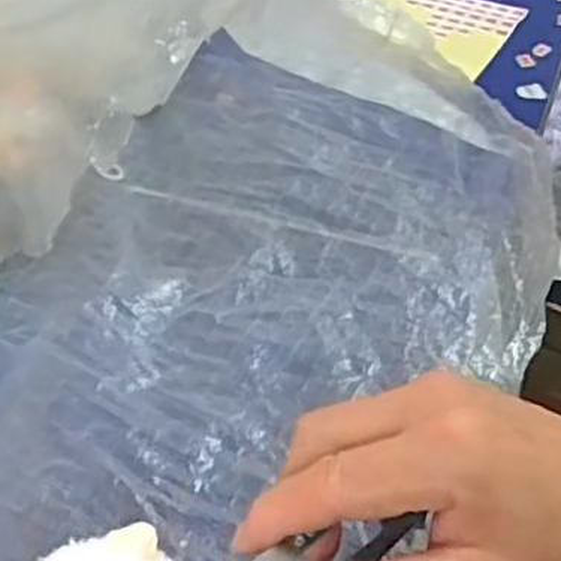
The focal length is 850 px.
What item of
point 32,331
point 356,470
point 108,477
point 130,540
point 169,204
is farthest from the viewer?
point 169,204

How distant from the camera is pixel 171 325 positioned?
42.6cm

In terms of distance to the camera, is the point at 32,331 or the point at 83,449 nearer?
the point at 83,449

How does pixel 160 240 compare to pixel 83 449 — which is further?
pixel 160 240

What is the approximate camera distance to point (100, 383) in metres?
0.400

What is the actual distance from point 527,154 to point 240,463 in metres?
0.203

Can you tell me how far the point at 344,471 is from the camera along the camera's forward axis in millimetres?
255

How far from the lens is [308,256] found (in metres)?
0.444

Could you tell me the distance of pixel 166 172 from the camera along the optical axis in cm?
49.9

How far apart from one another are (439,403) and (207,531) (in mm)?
140

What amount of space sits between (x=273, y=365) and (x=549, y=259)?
142 mm

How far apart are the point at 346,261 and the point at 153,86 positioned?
0.431 ft

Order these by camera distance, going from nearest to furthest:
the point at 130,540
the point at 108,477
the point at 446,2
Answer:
1. the point at 130,540
2. the point at 108,477
3. the point at 446,2

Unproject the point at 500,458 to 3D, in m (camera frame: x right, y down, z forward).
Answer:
(0.064, 0.051, 0.252)

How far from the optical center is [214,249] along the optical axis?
45.2 centimetres

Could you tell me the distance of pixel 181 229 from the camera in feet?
1.524

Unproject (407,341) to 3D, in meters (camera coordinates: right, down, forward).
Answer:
(0.059, 0.028, 0.397)

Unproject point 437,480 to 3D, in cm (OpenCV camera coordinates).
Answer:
(4.5, 5.7, 24.8)

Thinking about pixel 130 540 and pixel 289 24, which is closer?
pixel 130 540

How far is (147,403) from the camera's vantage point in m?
0.393

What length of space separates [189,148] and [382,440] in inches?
11.17

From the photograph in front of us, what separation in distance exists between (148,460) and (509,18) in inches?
14.93

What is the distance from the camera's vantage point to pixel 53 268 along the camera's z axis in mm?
455
